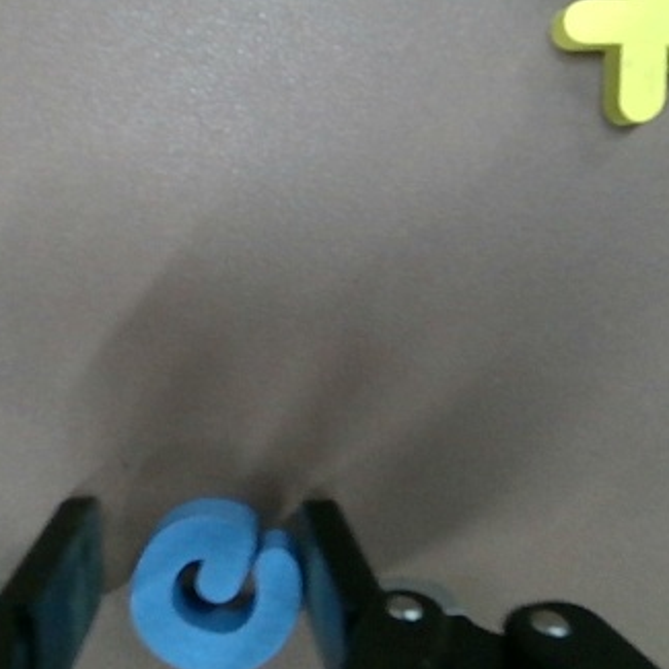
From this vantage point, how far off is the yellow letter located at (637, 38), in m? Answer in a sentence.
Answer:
From the lens, the yellow letter located at (637, 38) is about 0.135 metres away.
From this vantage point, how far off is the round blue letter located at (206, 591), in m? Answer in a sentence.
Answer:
From the lens, the round blue letter located at (206, 591) is about 0.144 metres away.
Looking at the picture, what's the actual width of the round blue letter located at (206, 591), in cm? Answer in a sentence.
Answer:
The estimated width of the round blue letter located at (206, 591) is 3.1 centimetres.
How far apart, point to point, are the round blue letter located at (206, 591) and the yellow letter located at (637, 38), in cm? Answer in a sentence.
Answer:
As the crow flies, the round blue letter located at (206, 591) to the yellow letter located at (637, 38) is 12.3 centimetres.
